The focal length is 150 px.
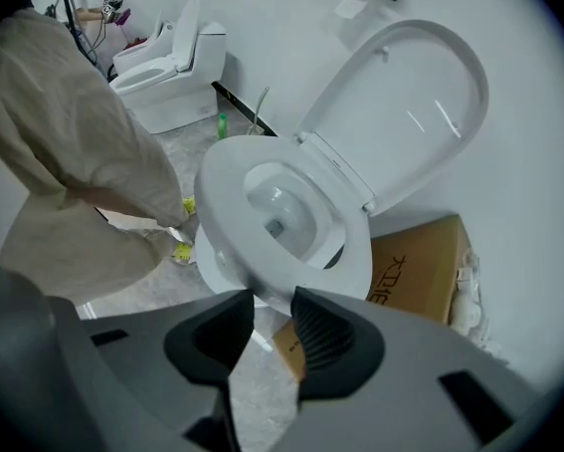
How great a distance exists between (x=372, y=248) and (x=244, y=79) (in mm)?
1356

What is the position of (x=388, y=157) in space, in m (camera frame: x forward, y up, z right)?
(0.361, 0.192, 0.313)

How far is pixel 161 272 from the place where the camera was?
597mm

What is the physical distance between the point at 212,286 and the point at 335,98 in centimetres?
59.9

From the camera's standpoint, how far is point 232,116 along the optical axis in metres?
0.971

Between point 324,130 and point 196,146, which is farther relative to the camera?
point 196,146

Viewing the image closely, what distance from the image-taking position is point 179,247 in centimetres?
59.2

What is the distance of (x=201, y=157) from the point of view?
0.815 metres

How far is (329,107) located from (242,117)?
0.930 m

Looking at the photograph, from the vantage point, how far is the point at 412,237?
0.555 m

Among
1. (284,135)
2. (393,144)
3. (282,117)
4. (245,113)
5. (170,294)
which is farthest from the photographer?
(245,113)

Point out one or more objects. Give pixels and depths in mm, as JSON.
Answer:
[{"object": "bowl", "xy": [218, 269], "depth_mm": 336}]

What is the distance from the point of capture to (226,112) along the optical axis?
96.9 cm

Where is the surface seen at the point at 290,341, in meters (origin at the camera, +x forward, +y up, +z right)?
(0.573, -0.508, 0.044)

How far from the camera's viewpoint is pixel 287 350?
53.9 centimetres

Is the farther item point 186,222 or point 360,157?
point 186,222

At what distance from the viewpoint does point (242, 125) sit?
0.971 m

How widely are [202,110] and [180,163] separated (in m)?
0.473
